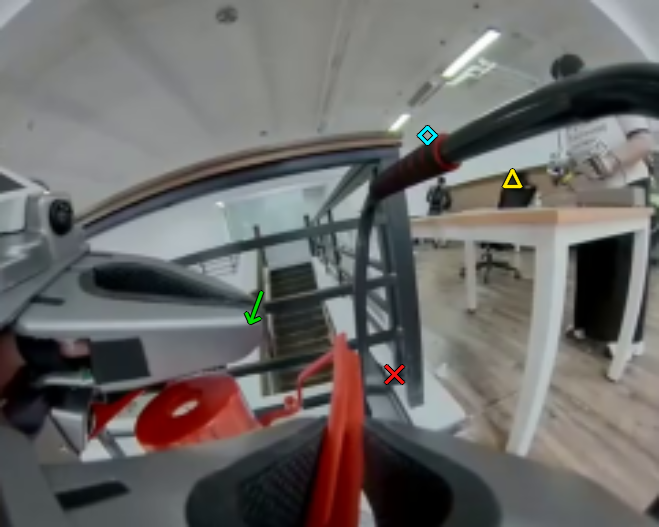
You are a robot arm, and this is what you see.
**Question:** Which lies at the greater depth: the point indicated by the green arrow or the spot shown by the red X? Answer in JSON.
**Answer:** {"result": "spot shown by the red X"}

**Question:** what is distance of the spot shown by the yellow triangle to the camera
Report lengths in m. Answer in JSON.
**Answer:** {"result_m": 1.861}

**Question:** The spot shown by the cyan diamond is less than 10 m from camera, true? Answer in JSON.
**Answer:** {"result": true}

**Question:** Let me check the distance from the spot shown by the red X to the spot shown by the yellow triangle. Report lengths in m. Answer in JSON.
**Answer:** {"result_m": 2.188}

